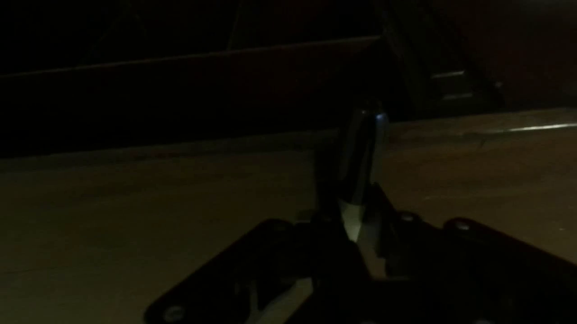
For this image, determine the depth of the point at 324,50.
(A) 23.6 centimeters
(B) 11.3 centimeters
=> (A)
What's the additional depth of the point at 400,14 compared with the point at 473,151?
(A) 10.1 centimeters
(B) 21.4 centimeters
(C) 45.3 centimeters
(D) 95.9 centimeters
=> (A)
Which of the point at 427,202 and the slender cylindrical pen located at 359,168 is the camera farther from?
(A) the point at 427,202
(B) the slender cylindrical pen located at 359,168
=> (A)
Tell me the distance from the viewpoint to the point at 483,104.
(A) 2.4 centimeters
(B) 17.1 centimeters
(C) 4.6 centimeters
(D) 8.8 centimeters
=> (B)
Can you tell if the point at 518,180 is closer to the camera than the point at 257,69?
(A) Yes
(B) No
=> (A)
